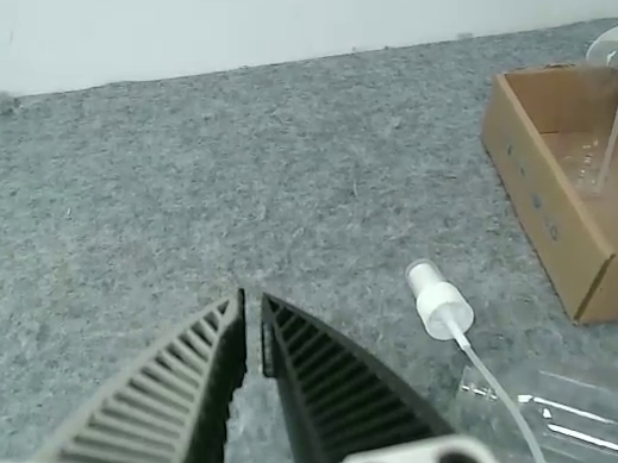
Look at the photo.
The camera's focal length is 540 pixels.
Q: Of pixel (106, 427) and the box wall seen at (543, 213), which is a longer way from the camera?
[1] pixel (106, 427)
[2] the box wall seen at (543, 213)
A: [2] the box wall seen at (543, 213)
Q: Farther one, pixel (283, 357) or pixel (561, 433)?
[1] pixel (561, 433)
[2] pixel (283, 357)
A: [1] pixel (561, 433)
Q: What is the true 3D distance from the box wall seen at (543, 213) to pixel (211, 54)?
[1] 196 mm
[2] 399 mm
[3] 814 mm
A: [2] 399 mm
